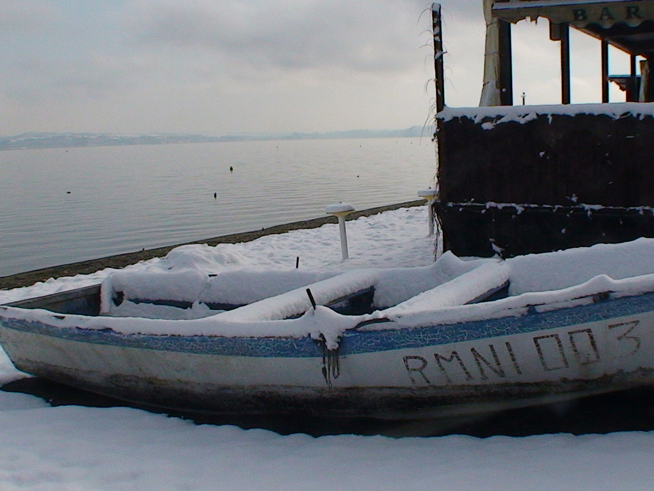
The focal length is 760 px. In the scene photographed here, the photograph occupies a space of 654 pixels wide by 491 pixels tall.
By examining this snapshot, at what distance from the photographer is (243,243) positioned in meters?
15.0

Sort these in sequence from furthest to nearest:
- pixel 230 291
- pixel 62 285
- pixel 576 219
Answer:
pixel 62 285 > pixel 576 219 > pixel 230 291

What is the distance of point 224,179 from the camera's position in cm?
5785

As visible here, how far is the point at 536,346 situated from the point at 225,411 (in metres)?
2.49

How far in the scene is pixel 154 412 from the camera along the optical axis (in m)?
6.14

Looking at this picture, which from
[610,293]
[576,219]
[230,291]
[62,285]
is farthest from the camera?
[62,285]

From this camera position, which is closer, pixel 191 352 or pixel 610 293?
pixel 610 293

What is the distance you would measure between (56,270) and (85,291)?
5.98 meters

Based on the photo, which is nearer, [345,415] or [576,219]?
[345,415]

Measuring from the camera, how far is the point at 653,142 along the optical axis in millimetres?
8691

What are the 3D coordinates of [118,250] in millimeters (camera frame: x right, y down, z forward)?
(-5980, 150, 22089)

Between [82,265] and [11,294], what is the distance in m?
2.47

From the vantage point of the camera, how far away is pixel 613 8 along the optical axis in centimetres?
964

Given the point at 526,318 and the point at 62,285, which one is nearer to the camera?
the point at 526,318

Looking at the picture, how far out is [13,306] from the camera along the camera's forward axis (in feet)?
22.2

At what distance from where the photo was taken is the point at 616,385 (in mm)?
4785

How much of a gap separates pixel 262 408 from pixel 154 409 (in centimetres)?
108

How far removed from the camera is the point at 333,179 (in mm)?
53529

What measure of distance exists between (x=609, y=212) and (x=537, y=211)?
3.10 feet

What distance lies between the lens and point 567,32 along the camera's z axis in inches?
455

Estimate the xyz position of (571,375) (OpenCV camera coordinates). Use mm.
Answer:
(1559, 824, 4749)

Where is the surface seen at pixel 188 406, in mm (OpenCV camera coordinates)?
(-1082, 1260, 6008)

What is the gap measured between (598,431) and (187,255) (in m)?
8.32
